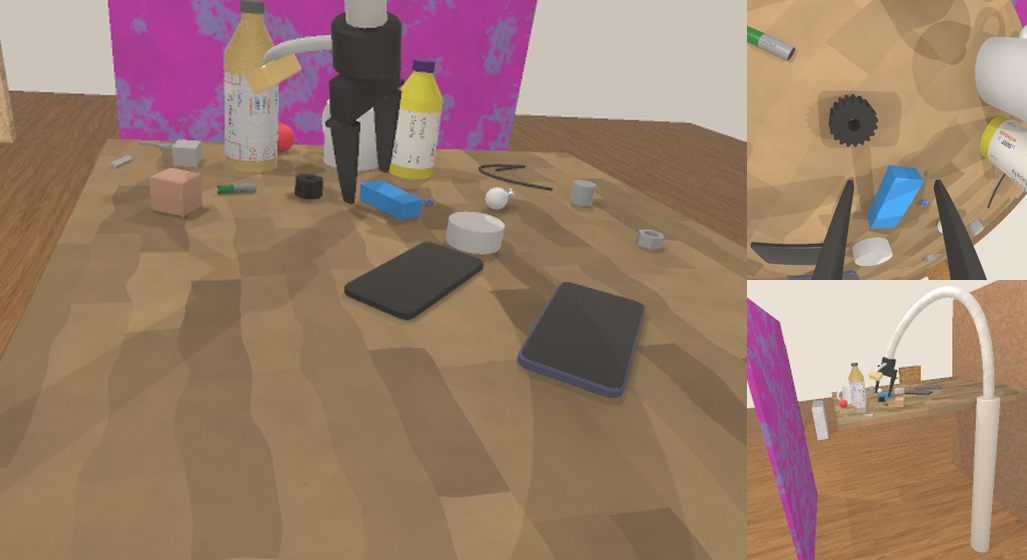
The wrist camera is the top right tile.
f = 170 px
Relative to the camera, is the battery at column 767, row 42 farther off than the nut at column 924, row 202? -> No
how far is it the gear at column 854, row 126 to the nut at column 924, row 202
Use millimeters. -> I get 140 millimeters.
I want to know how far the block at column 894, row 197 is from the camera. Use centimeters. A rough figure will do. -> I'd estimate 15 centimeters.
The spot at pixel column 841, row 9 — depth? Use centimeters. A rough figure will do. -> That's 9 centimeters.
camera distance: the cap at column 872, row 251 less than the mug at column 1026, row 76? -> No
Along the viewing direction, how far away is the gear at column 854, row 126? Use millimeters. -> Close to 117 millimeters.
